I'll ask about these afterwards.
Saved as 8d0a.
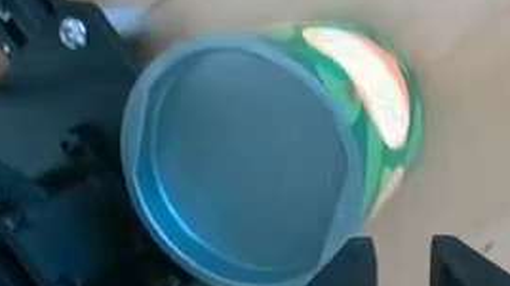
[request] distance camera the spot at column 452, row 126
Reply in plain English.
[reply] Somewhere near 0.18 meters.
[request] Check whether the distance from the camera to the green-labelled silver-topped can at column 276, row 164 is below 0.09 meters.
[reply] nope
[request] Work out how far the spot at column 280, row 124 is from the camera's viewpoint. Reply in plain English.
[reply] Maybe 0.15 meters.
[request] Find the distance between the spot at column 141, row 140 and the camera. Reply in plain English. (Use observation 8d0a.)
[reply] Roughly 0.17 meters from the viewpoint.
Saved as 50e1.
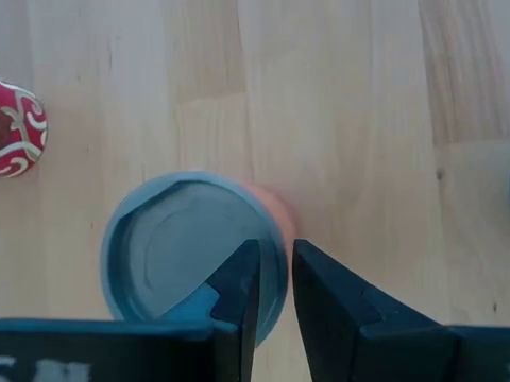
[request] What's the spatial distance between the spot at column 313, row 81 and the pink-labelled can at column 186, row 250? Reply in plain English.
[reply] approx 0.12 meters
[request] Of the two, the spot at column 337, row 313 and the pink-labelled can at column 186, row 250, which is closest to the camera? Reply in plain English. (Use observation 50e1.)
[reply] That would be the spot at column 337, row 313.
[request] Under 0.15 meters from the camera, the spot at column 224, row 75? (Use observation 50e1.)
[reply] nope
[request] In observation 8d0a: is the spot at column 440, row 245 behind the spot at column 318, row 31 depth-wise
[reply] nope
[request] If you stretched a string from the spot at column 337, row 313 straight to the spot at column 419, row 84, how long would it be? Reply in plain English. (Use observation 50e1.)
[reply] It comes to 0.15 meters.
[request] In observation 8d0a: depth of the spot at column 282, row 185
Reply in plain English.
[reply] 0.16 meters.
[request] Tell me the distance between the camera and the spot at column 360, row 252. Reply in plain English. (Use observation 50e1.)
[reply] Somewhere near 0.18 meters.
